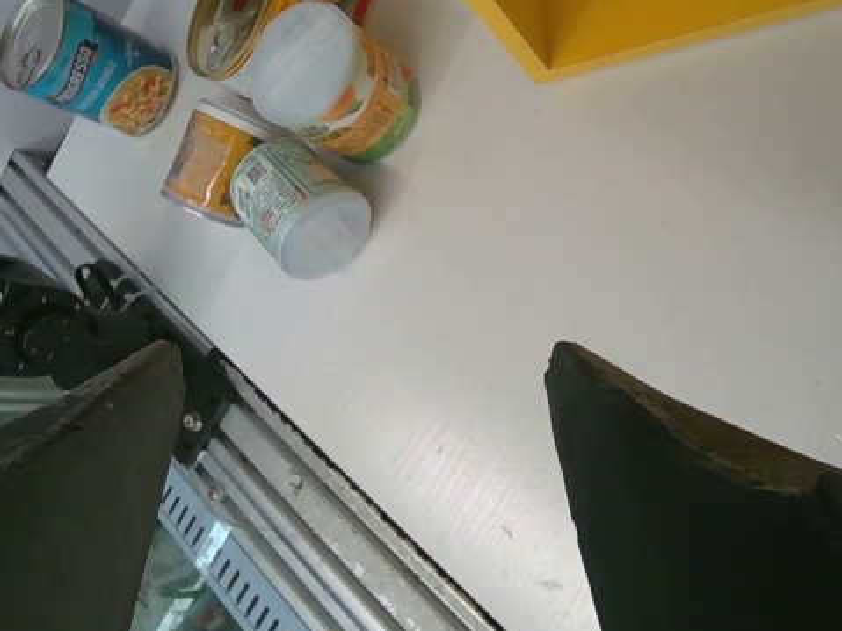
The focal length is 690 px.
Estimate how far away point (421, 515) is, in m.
0.404
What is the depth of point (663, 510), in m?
0.092
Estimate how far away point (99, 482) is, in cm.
10.2
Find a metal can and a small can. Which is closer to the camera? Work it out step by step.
Metal can: at (222, 136), depth ≈ 46.1 cm
Small can: at (74, 58), depth ≈ 51.4 cm
Comparison: 46.1 < 51.4
Closer to the camera: metal can
